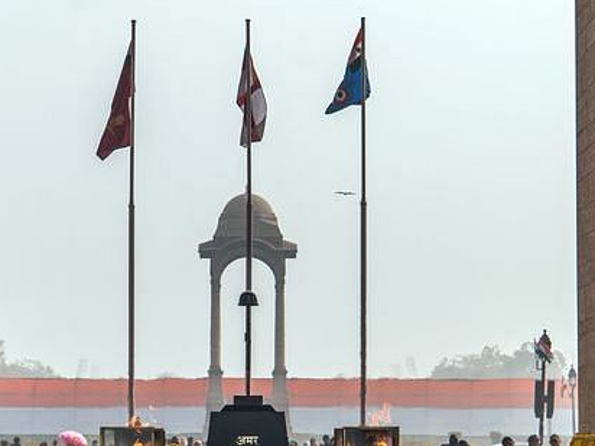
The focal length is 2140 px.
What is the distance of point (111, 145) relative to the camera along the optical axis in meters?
39.8

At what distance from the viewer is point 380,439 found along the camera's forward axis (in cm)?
1926

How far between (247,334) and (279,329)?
151 feet

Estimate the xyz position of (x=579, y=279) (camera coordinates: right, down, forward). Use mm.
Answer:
(3757, 750, 28647)

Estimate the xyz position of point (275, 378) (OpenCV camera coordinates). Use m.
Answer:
(-0.80, 5.58, 76.65)

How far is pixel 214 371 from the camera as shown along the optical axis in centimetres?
7609

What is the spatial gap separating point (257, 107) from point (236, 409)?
19.4 m

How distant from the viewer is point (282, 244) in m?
76.1

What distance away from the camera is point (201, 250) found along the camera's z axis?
253 feet

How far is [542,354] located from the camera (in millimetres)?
49667

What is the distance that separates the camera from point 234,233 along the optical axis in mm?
76030

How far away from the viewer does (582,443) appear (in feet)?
86.0

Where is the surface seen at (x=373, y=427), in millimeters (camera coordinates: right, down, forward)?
(680, 1841, 19258)

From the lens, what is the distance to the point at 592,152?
27.9 m
